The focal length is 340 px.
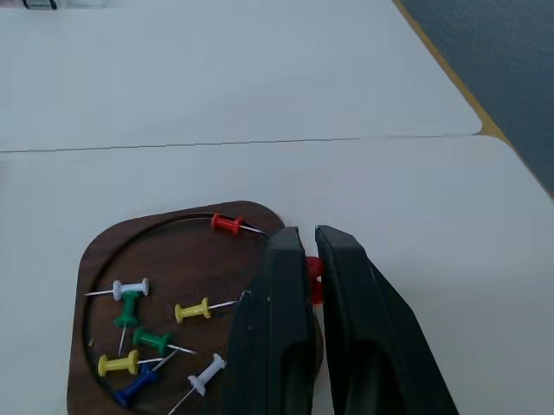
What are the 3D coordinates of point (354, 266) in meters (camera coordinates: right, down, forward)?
(0.017, 0.013, 0.071)

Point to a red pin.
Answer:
[314, 268]

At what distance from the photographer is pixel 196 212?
0.609 feet

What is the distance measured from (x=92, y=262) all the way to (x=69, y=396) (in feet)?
0.189

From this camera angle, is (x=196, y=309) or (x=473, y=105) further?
(x=473, y=105)

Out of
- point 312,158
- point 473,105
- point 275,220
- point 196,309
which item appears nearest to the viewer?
point 196,309

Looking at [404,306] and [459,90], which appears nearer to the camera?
[404,306]

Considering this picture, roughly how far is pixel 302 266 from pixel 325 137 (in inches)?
7.15

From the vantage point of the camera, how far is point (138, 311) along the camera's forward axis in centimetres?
15.8

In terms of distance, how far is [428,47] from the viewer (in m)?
0.340

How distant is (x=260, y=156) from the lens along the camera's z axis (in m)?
0.224

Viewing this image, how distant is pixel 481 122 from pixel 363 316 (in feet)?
0.880

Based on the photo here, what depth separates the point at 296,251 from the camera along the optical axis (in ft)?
0.250

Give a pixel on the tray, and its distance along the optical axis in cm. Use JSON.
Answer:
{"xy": [104, 258], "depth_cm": 16.6}

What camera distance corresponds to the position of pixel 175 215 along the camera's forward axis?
7.21 inches

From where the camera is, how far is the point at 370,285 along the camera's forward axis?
2.65 inches

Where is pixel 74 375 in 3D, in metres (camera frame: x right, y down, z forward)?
(-0.081, 0.070, 0.139)

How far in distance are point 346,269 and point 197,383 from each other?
10.0 cm

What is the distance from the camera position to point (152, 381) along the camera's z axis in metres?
0.141
